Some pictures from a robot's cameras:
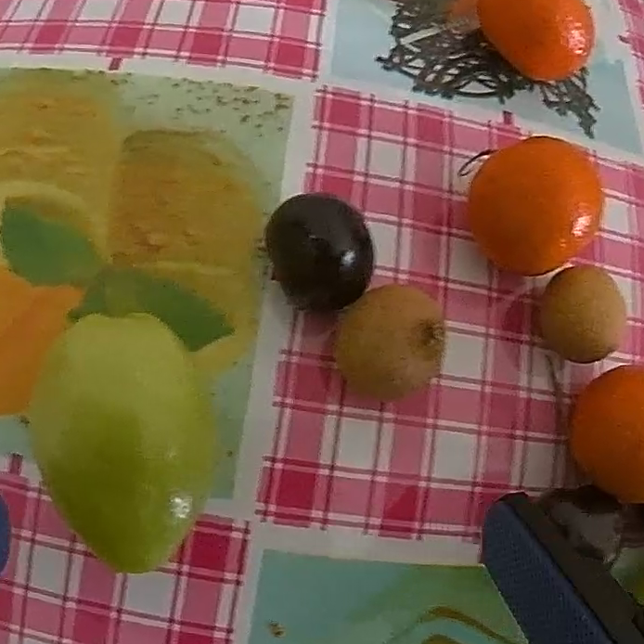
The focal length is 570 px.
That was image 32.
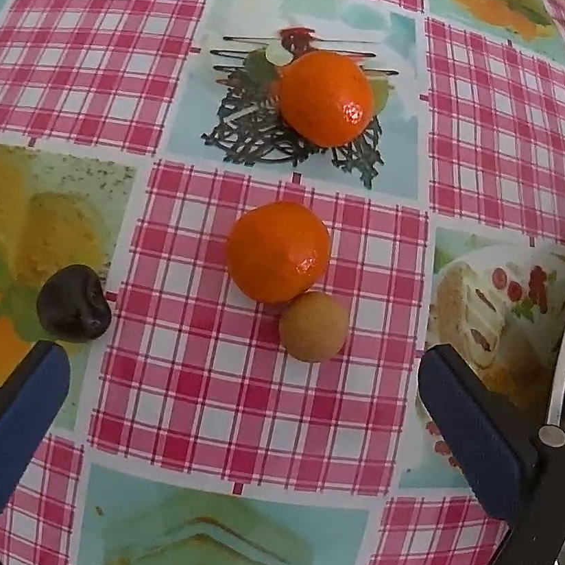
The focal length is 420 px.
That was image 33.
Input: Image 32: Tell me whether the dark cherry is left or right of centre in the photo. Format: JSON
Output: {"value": "right"}
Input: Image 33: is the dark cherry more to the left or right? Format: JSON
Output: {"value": "left"}
